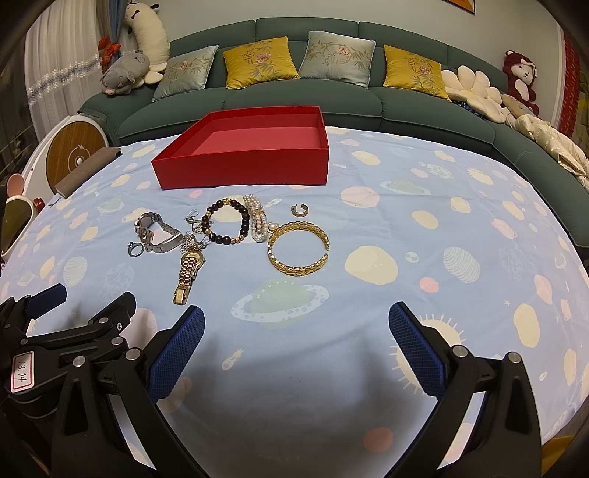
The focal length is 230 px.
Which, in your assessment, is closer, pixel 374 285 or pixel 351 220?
pixel 374 285

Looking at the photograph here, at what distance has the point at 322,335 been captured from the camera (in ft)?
0.490

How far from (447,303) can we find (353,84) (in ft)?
4.187

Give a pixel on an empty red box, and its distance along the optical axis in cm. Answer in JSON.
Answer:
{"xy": [243, 165], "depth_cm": 26.3}

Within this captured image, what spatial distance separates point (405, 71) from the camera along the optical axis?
0.938 metres

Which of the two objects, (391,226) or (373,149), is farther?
(373,149)

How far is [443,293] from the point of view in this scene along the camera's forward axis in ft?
0.542

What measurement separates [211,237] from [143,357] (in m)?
0.165

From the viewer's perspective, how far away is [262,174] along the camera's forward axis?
0.892 feet

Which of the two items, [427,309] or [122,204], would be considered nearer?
[427,309]

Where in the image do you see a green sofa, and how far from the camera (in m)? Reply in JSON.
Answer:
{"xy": [332, 99], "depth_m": 0.832}

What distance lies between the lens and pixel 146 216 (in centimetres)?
22.5

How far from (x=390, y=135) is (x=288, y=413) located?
50.4 cm

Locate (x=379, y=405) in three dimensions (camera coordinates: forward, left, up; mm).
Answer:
(109, -54, -107)

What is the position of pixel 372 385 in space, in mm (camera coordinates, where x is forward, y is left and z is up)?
(120, -51, -97)

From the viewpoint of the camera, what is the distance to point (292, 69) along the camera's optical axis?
1049mm

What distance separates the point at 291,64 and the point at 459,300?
1.413m

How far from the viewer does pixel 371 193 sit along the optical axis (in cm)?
26.8

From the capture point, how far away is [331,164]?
322 mm
